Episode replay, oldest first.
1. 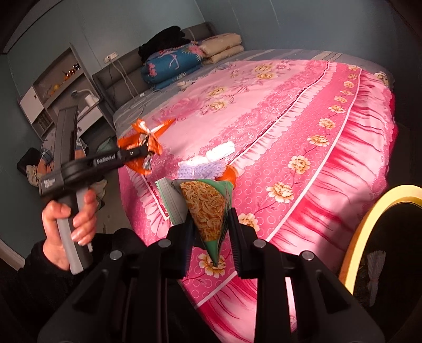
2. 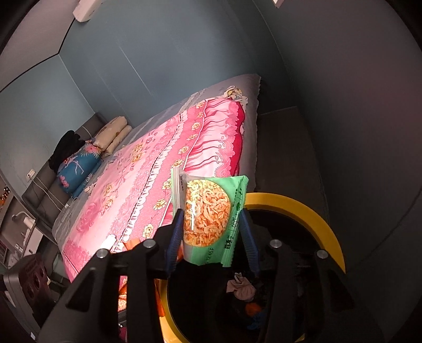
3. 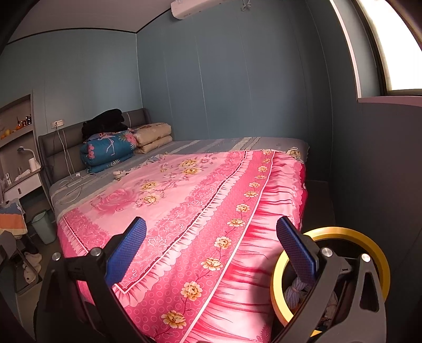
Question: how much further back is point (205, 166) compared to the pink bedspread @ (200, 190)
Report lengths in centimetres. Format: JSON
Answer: {"answer_cm": 28.2}

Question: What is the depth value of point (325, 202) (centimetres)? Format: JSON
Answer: {"answer_cm": 117.8}

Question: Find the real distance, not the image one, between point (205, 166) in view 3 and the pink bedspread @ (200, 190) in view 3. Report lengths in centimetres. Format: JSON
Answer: {"answer_cm": 30.7}

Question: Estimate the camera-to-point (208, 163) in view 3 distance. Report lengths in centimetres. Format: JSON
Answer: {"answer_cm": 107.5}

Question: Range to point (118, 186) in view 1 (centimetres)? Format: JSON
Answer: {"answer_cm": 137.7}

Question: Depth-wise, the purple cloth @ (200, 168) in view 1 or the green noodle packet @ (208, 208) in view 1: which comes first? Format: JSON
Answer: {"answer": "green noodle packet"}

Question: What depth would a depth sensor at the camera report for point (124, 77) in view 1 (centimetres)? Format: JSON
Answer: {"answer_cm": 153.8}

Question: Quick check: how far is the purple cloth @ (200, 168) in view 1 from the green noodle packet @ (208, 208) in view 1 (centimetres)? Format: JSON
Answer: {"answer_cm": 24.0}

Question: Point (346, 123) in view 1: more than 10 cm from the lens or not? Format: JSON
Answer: {"answer": true}

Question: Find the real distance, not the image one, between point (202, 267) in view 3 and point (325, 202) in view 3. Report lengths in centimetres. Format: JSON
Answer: {"answer_cm": 132.8}

